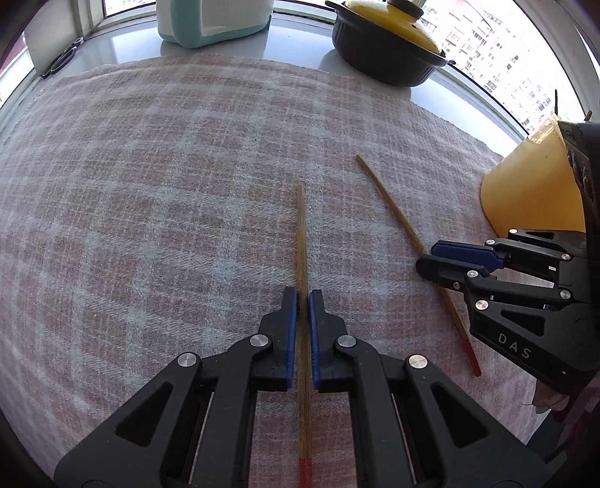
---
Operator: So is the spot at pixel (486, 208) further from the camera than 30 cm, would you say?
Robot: No.
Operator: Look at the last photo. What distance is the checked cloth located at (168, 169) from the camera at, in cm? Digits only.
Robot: 13.4
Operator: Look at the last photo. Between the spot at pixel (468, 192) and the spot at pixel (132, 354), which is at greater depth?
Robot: spot at pixel (468, 192)
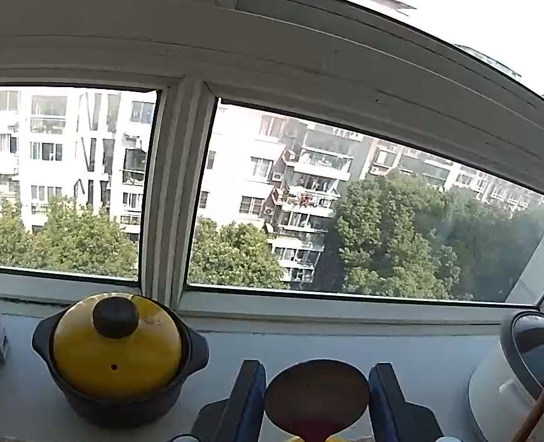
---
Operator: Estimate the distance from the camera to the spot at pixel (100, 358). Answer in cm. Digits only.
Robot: 33.1
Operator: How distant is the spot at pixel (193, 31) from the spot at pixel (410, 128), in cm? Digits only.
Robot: 28.0
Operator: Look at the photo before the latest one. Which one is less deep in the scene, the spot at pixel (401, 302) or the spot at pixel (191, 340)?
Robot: spot at pixel (191, 340)
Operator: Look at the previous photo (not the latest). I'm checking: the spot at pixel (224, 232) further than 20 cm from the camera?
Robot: No.
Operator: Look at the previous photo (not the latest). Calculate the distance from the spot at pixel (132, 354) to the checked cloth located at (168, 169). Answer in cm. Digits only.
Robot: 12.0
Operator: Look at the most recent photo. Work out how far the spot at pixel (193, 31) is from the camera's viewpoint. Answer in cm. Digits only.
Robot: 35.1
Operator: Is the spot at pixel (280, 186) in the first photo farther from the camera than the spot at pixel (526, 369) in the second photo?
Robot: No.
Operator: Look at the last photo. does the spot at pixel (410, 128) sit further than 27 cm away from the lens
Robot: Yes.
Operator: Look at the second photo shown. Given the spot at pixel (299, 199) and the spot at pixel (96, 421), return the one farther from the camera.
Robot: spot at pixel (299, 199)
